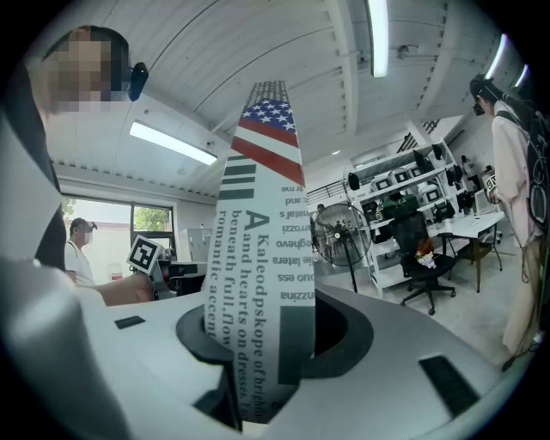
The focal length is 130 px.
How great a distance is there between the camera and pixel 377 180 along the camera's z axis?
1.66 m

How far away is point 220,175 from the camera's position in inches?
111.61

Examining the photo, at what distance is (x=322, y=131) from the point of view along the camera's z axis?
2.20 meters

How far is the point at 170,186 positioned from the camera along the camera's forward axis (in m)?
2.57

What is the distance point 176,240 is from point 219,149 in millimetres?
2319

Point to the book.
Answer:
(261, 257)

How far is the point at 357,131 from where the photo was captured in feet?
6.95

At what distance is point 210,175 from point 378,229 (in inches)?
147.75

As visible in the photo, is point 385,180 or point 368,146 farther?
point 368,146

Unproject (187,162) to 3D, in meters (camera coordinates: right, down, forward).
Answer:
(-1.626, -1.057, 2.100)

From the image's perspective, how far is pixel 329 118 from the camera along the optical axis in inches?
73.53

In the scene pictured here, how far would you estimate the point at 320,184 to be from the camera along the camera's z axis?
7827 millimetres

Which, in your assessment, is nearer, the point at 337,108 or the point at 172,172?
the point at 337,108

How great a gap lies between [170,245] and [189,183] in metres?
1.55

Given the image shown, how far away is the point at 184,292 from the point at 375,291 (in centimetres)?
247.5

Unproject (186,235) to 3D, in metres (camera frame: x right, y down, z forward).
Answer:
(-1.800, 0.370, 2.405)

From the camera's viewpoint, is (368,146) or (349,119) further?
(368,146)

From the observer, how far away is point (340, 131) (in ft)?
7.34
